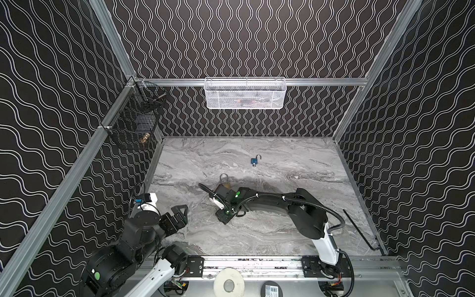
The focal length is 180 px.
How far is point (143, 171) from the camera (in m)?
1.08
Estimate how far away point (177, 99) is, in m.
1.06
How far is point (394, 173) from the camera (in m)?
0.78
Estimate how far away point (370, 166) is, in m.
0.93
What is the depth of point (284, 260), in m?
0.79
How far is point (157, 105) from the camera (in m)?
0.91
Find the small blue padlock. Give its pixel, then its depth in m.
(253, 160), 1.090 m
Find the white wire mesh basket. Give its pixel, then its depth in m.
(231, 94), 0.616 m
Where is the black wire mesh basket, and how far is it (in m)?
(132, 125), 0.956 m
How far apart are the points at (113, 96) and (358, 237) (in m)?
1.27
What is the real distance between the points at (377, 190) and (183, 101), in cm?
111.5
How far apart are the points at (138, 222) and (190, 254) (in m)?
0.46
